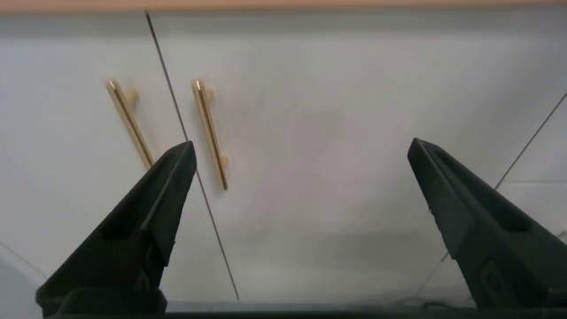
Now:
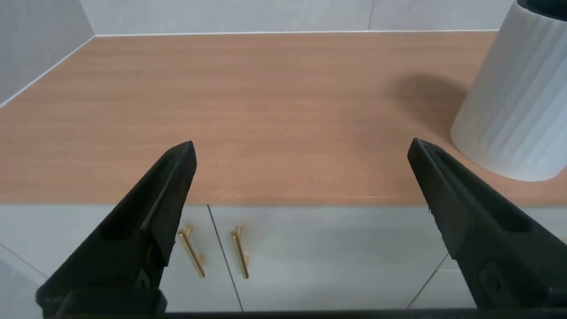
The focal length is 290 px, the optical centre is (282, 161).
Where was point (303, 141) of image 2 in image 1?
out of view
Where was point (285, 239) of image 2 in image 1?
[281, 99]
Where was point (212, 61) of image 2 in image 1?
out of view
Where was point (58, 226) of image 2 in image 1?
out of view
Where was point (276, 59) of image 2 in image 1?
out of view
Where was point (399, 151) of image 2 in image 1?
out of view
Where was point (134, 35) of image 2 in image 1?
out of view
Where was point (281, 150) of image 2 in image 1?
out of view
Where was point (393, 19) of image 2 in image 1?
out of view
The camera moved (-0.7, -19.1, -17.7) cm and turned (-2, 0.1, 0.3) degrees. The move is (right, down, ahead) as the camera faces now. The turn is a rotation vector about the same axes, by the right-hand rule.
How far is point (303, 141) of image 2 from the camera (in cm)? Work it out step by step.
Same point in image 1: out of view, so can't triangulate
Estimated depth ≈ 46.4 cm
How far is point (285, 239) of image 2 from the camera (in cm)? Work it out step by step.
Same point in image 1: (281, 99)
Lens distortion: small
Without the rotation = (281, 99) rotated by (2, -0.1, -0.3) degrees = (280, 88)
Parallax in y = 88 - 239 = -151 px
Pixels from centre = 88 - 161 = -73 px
Depth = (focal length * move down - pixels from centre * move ahead) / parallax = (290 * (-19.1) - (-73) * (-17.7)) / (-151) = (-5539 - 1292.1) / (-151) = -6831.1 / (-151) = 45.2 cm
